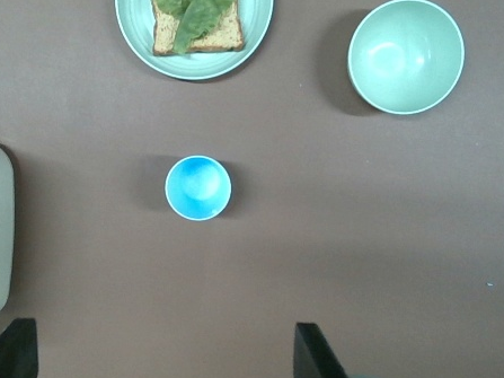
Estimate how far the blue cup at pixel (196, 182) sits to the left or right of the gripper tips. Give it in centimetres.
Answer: 1.3 cm right.
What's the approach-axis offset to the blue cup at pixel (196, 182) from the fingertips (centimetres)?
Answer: 42.7 cm.
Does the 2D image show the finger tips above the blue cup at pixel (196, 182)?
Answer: No.
